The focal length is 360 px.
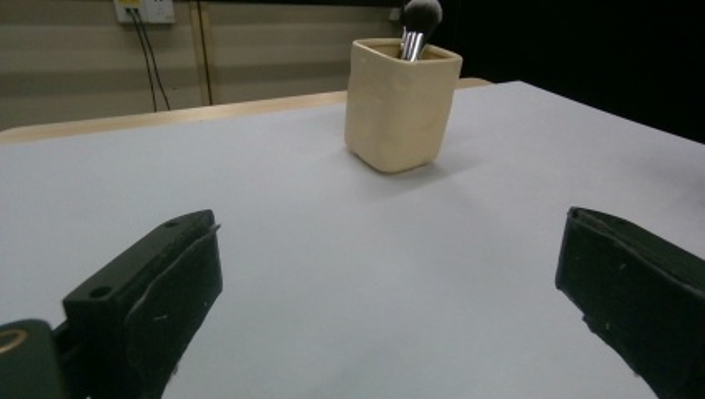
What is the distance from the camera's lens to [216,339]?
0.625 ft

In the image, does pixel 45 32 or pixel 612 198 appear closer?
pixel 612 198

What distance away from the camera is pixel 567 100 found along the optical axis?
624mm

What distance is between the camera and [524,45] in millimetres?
1202

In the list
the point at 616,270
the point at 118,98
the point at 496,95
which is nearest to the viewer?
the point at 616,270

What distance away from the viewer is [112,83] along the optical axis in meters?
1.218

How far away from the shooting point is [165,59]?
4.188 feet

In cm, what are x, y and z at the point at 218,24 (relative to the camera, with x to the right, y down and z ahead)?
(-49.8, -64.9, 132.7)

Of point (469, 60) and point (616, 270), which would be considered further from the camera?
point (469, 60)

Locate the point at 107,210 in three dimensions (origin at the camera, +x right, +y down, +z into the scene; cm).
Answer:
(-18.5, 0.8, 26.9)

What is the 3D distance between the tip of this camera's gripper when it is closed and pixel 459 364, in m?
0.123

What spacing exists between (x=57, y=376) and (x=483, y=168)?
38.5 centimetres

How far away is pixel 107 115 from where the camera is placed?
1259 millimetres

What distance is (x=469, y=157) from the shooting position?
15.88 inches

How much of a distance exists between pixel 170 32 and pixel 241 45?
261 millimetres

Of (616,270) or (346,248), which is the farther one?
(346,248)

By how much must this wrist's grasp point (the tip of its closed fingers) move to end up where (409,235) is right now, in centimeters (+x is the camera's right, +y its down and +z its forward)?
(3.4, 2.0, 16.6)

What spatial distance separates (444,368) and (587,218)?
137 mm

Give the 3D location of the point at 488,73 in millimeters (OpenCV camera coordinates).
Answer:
(515, -480, 1374)

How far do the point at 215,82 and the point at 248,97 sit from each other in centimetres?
15.3

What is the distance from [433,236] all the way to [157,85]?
4.431ft

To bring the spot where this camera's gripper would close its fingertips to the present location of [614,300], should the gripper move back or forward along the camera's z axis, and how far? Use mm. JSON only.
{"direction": "back", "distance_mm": 39}

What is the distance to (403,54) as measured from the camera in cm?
35.5

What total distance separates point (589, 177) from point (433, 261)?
252 millimetres

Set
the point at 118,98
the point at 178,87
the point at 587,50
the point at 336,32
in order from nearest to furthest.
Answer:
the point at 587,50 < the point at 118,98 < the point at 178,87 < the point at 336,32

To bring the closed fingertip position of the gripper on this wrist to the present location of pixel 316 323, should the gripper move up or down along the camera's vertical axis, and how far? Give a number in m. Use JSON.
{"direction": "down", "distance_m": 0.063}

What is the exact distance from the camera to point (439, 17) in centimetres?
34.0
